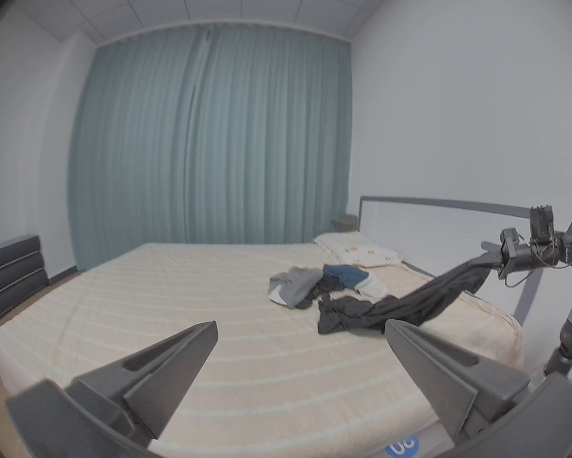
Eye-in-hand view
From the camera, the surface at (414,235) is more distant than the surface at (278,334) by 18.6 inches.
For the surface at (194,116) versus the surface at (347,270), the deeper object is the surface at (194,116).
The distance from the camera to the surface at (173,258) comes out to 43.7 inches.
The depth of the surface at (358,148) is 67.7 inches.
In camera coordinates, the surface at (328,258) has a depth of 48.3 inches.
